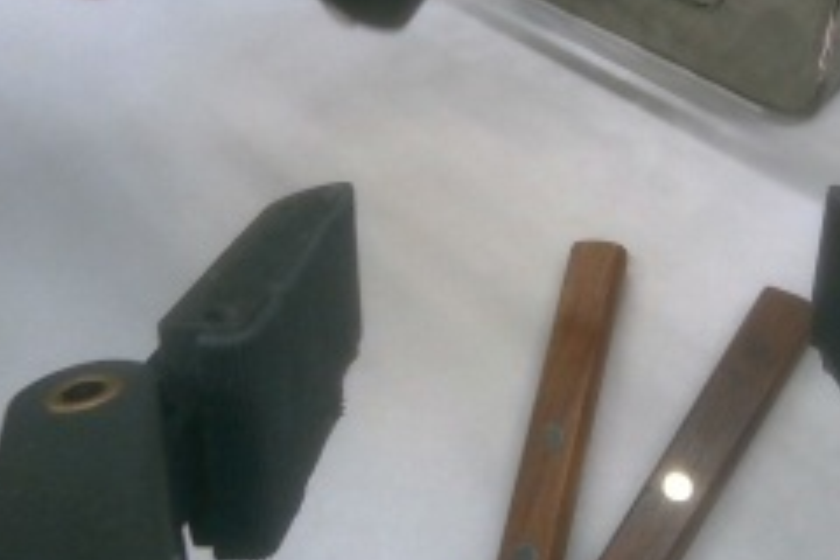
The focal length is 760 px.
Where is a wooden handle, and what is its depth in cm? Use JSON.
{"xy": [547, 488], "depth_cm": 16.8}
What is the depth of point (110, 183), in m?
0.275
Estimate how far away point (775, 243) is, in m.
0.221
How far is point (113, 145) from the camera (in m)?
0.289
